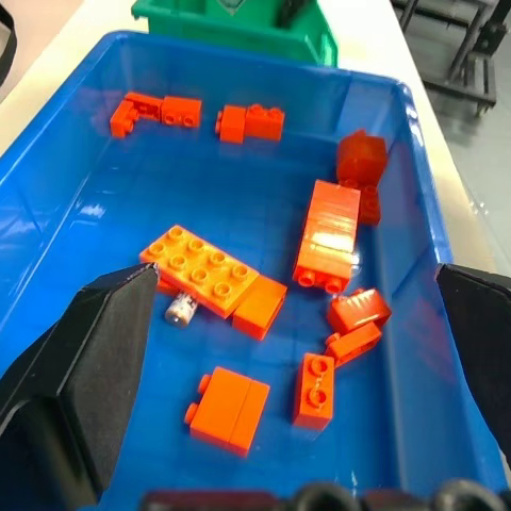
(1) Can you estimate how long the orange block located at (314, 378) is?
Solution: Roughly 0.034 m.
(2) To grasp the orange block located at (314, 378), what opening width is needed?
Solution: Roughly 0.016 m.
